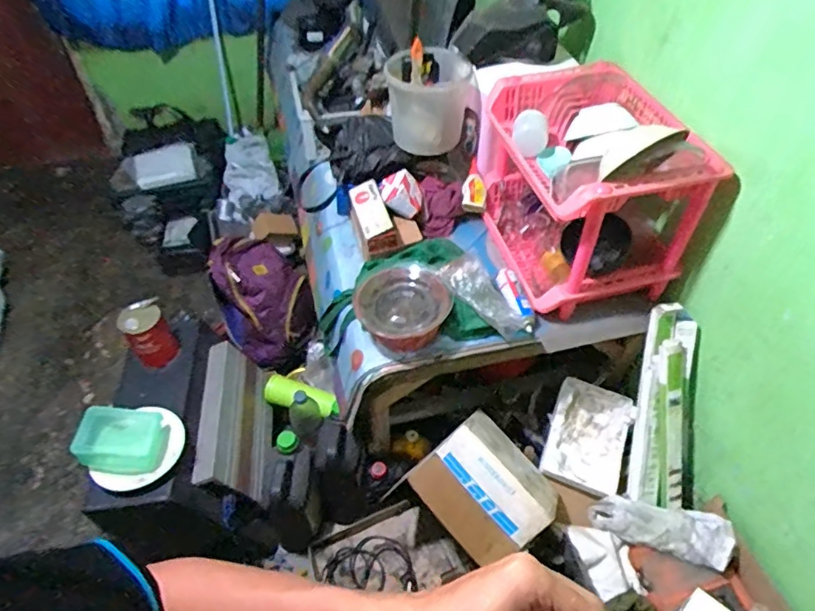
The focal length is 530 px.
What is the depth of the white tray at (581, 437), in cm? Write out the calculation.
Opposite edges: (603, 388), (577, 489)
Real span ~ 26.0 cm
Apparent span = sqrt((603 - 577)**2 + (489 - 388)**2) = 104 px
Depth = focal length * real span / apparent span = 530 * 26.0 / 104 = 132.5 cm
